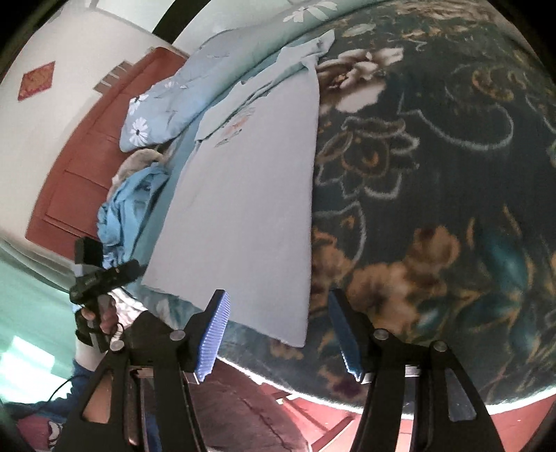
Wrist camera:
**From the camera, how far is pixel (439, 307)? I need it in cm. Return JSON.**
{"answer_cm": 7.4}

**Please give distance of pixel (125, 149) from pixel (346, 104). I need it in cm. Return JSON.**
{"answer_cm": 116.4}

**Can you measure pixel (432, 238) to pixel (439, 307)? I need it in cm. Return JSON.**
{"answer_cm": 3.4}

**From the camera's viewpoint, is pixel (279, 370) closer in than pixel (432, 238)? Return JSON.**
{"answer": false}

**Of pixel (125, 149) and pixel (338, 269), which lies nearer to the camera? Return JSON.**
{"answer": "pixel (338, 269)"}

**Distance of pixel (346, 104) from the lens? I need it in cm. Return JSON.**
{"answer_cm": 15.5}

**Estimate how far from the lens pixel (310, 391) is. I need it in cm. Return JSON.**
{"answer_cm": 10.5}

